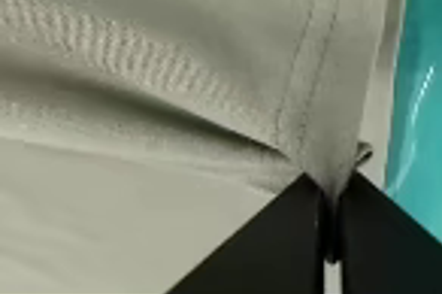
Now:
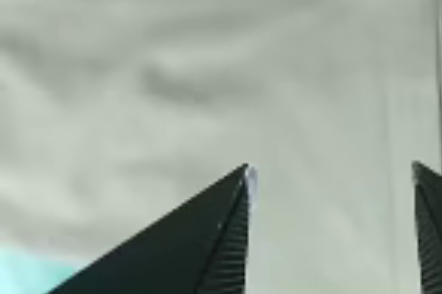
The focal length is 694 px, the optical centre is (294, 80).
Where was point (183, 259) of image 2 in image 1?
on the gripper
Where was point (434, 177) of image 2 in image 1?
on the gripper
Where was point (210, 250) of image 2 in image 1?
on the gripper
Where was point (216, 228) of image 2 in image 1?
on the gripper
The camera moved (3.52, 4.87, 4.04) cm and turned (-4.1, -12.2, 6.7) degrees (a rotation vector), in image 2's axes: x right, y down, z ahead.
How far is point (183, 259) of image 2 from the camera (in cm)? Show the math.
Same point in image 1: it moves with the camera, so can't triangulate
Depth by eye ≈ 11.4 cm
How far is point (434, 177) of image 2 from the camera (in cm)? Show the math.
Same point in image 1: it moves with the camera, so can't triangulate
Depth by eye ≈ 16.1 cm
